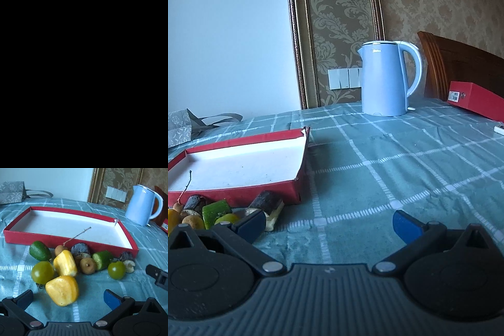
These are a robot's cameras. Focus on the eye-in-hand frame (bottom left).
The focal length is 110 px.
The depth at the round green fruit near (42, 272) is 153 mm.
Along the camera's viewing axis, the green oval fruit near (40, 250) is 194 mm out.
The direct distance between the round green fruit near (42, 272) and the green oval fruit near (40, 250) works out to 57 mm.
The true width of the green oval fruit near (40, 250) is 31 mm.
Tip to tip, the green oval fruit near (40, 250) measures about 47 mm.
The z-distance from the camera to the blue kettle near (143, 204) is 457 mm.
